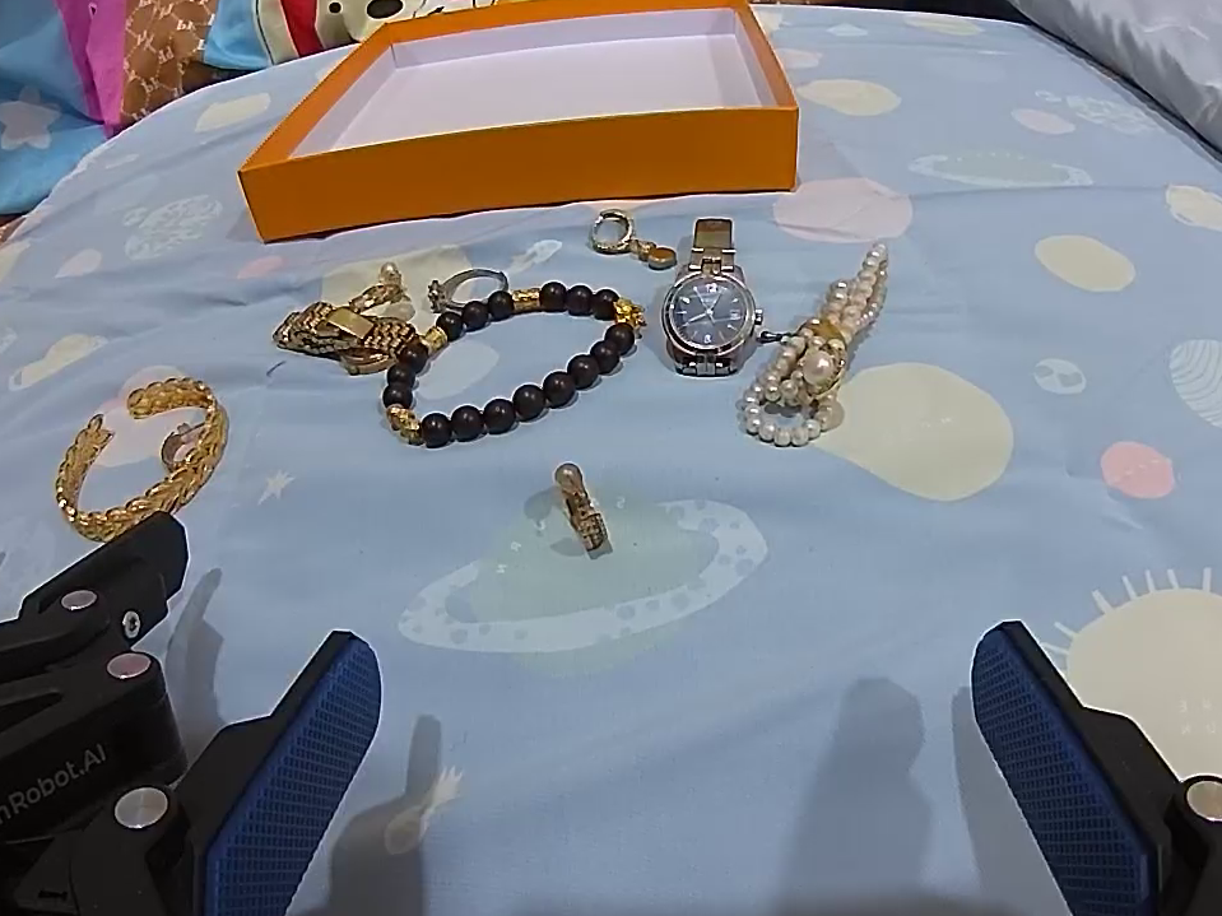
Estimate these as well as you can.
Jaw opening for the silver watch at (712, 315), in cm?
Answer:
2.4 centimeters or so.
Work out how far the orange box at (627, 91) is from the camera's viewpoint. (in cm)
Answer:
The camera is 35.6 centimeters from the orange box at (627, 91).
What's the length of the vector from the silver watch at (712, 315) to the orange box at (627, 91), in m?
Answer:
About 0.204 meters apart.
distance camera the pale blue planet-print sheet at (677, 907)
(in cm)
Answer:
The pale blue planet-print sheet at (677, 907) sits about 11.1 centimeters away.
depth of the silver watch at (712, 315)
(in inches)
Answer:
Close to 8.0 inches.
